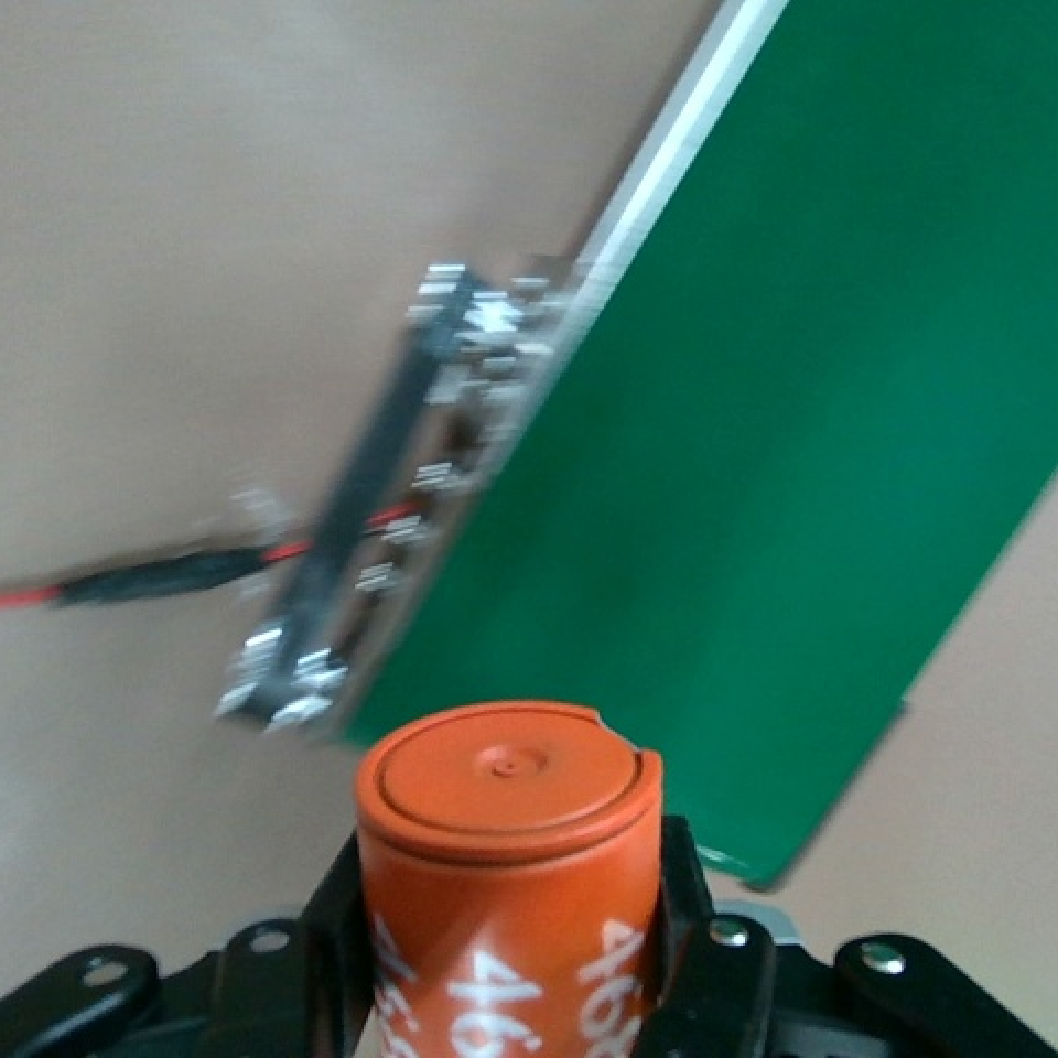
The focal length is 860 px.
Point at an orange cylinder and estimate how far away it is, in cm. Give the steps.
Pixel: (505, 814)
Edge pixels: (364, 879), (657, 879)
Apparent size = 657 − 364 = 293 px
Actual size ≈ 4.1 cm
Depth = focal length × actual size ÷ apparent size = 860 × 4.1 ÷ 293 = 12.0 cm
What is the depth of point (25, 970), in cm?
28.1
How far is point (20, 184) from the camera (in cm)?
21.0
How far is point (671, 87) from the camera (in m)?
0.249
